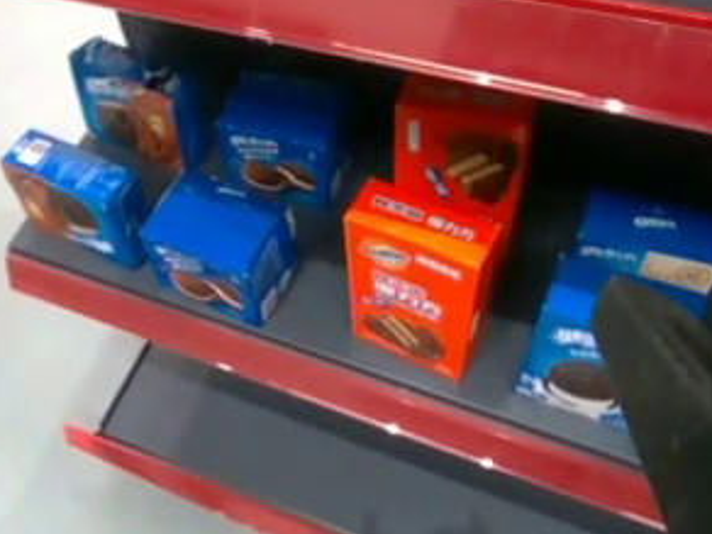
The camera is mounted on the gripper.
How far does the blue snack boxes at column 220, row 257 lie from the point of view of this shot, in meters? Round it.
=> About 0.67 m.
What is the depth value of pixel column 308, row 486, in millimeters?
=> It's 1087 mm away.
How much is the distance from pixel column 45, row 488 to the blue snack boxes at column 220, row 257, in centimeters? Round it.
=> Looks like 69 cm.
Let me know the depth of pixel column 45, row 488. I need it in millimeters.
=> I'd say 1142 mm.
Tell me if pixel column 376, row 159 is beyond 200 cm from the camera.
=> No.
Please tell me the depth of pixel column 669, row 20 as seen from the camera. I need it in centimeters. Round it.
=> Pixel column 669, row 20 sits about 32 cm away.
